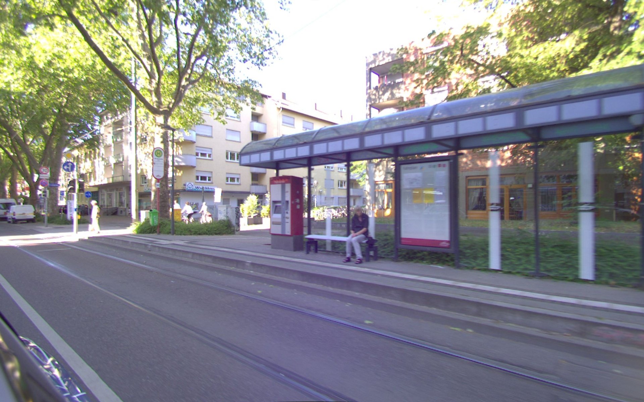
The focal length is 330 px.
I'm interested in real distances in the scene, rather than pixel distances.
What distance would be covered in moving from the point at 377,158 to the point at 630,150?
1420cm

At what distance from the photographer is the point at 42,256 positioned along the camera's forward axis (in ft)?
36.4

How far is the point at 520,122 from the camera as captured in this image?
460 centimetres

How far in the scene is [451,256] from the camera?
7.15 meters

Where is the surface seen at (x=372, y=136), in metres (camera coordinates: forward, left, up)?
(6.12, -1.01, 1.13)

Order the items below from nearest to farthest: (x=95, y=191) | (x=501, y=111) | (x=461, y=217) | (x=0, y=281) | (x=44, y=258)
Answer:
(x=501, y=111)
(x=461, y=217)
(x=0, y=281)
(x=44, y=258)
(x=95, y=191)

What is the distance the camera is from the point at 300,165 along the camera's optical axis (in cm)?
865

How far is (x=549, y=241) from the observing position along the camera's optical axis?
6.81m

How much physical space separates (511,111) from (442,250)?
290cm

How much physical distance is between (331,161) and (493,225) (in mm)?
4092

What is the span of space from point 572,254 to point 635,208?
62.3 ft

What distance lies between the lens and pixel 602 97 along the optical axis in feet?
13.1

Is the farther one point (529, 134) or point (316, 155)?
point (316, 155)

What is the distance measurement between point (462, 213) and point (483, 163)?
17940mm

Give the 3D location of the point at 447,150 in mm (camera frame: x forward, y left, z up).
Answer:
(6544, -2546, 938)

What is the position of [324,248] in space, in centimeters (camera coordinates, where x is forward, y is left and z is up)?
(919, -20, -129)

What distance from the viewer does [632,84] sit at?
12.6ft

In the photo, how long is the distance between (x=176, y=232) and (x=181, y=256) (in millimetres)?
6318

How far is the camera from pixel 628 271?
5.30 m

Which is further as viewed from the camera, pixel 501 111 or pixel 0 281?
pixel 0 281

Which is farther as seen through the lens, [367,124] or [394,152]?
[394,152]

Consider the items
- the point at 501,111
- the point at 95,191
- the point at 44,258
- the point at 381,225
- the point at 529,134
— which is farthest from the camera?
the point at 95,191

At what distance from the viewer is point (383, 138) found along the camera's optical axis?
599 centimetres
